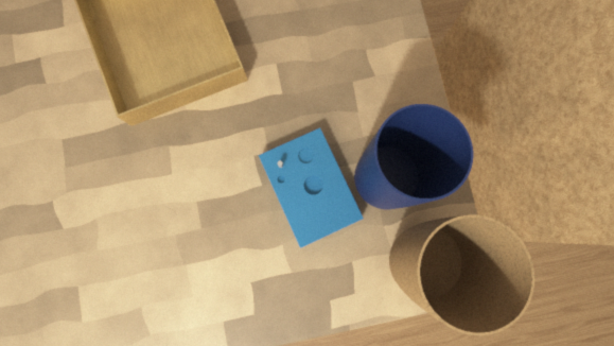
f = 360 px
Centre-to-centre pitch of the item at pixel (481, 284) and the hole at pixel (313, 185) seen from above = 6.4 in
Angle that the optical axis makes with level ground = 81°
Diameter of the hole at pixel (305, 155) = 0.7 in
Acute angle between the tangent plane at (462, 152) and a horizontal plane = 90°
